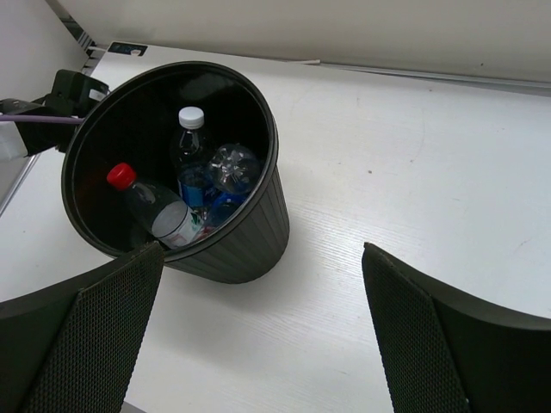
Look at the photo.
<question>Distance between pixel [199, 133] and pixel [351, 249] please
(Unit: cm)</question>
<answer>About 29.4cm apart.</answer>
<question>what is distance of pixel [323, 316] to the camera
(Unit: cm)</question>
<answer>Estimated at 51.2cm.</answer>
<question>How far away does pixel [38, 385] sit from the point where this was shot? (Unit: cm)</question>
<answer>Around 7.2cm.</answer>
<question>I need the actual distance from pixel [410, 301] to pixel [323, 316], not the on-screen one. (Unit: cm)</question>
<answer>Roughly 43.7cm in a straight line.</answer>
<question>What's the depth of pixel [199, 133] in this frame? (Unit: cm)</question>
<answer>I'd estimate 44.7cm.</answer>
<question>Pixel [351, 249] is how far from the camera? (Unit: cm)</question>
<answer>Around 54.4cm.</answer>
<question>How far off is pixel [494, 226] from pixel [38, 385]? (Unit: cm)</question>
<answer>About 59.1cm.</answer>
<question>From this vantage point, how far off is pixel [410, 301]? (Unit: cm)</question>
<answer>Approximately 9.7cm.</answer>
